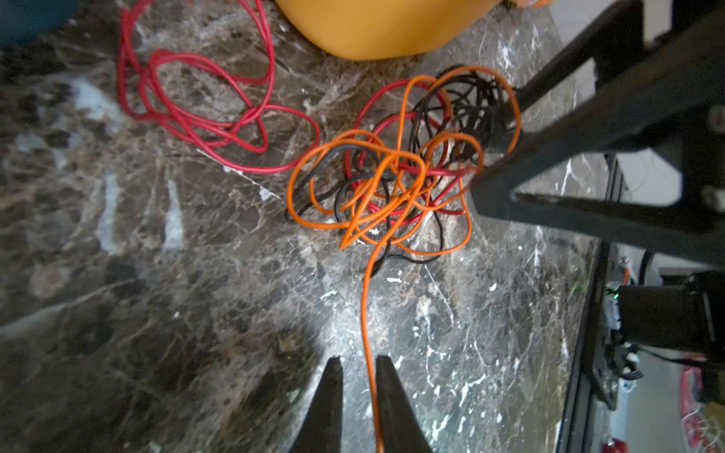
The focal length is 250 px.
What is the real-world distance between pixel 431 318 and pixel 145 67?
171 mm

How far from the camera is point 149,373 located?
81 mm

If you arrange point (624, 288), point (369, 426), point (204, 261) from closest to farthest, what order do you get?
1. point (204, 261)
2. point (369, 426)
3. point (624, 288)

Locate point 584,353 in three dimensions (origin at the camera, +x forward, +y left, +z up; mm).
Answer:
(262, -233, -123)

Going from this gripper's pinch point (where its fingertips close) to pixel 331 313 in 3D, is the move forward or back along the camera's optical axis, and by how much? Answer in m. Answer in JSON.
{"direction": "forward", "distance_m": 0.024}

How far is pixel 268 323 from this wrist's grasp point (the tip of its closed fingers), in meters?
0.04

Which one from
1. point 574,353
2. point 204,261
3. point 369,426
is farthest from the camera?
point 574,353

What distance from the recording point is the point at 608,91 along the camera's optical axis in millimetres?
73

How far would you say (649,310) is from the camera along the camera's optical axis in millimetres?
266

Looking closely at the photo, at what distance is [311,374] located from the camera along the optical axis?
4.29 inches

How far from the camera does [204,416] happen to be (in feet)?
0.28

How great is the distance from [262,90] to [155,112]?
0.140ft

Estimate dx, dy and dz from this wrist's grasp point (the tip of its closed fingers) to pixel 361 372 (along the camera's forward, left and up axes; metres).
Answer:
(0.028, -0.002, -0.015)

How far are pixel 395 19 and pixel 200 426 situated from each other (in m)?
0.17

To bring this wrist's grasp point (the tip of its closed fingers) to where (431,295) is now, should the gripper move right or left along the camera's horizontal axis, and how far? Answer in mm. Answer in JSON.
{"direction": "right", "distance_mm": 45}

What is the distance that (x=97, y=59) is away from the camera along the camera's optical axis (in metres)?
0.08

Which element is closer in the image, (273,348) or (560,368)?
(273,348)

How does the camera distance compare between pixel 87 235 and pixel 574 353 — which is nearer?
pixel 87 235

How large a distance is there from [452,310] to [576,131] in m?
0.12

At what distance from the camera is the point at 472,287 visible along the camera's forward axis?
17.8 cm

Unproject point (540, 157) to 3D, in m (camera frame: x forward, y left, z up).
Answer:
(0.086, -0.062, 0.022)

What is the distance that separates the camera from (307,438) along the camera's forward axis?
6.1cm

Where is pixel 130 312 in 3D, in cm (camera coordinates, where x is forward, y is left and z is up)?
(8.0, 7.3, -2.6)

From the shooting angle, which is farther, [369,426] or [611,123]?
[369,426]

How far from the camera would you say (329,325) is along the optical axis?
0.12 meters

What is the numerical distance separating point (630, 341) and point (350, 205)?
36.7cm

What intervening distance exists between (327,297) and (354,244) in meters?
0.03
